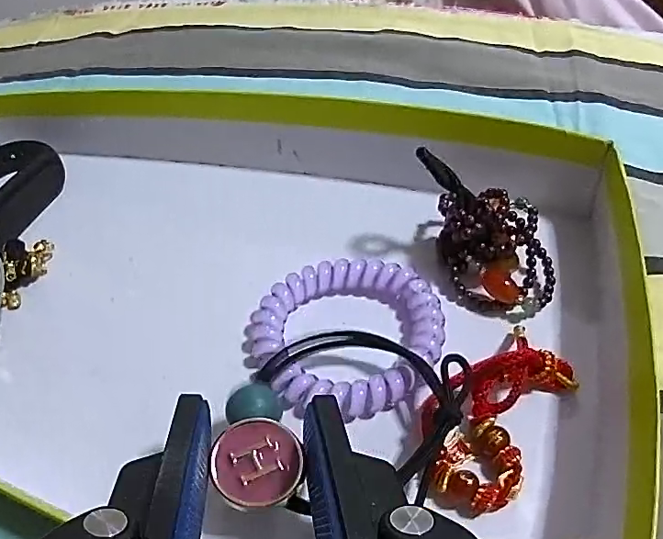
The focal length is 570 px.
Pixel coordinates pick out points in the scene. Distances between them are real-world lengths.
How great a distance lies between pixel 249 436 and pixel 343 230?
0.095 m

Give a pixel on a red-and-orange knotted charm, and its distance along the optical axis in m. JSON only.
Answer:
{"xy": [487, 428], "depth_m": 0.134}

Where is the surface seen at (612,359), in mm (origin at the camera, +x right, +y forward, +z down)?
(77, 138, 24)

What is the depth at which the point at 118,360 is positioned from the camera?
0.159 m

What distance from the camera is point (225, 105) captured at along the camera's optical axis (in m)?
0.202

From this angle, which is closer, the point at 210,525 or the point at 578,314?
the point at 210,525

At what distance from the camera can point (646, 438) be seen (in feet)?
0.346

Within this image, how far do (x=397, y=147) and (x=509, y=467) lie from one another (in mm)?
114

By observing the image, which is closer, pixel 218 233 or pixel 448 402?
pixel 448 402

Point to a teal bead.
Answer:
(254, 405)

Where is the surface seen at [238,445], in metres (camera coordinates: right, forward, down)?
(-0.018, 0.110, 0.036)

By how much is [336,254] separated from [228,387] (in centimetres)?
5.7

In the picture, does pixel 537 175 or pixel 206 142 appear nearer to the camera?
pixel 537 175

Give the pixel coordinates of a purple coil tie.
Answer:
(269, 316)

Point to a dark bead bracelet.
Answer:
[496,244]

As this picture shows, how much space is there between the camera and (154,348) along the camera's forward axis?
0.162m

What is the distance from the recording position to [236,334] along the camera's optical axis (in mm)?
164

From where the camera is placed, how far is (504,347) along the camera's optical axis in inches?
6.17

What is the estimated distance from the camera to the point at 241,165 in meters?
0.216

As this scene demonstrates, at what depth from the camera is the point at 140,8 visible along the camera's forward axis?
353 mm

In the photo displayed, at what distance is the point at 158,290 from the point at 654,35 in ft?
1.058
